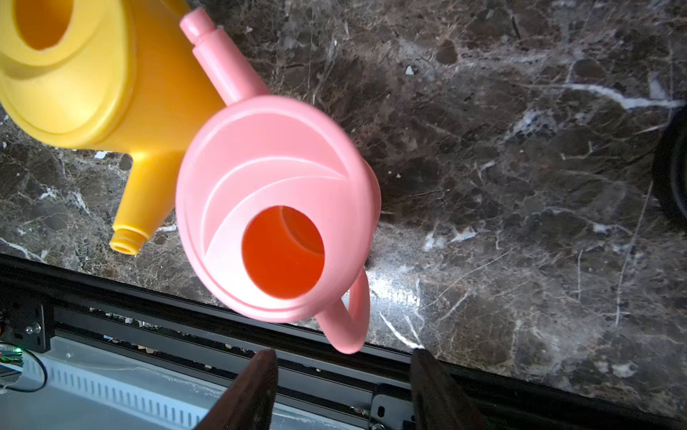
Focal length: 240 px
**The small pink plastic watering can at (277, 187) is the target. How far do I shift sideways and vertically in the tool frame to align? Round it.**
left 0.03 meters and up 0.05 meters

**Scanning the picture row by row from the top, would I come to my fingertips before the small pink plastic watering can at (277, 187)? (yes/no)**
no

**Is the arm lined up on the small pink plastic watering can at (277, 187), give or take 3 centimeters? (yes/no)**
no

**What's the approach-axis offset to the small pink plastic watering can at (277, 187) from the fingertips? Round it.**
0.03 meters

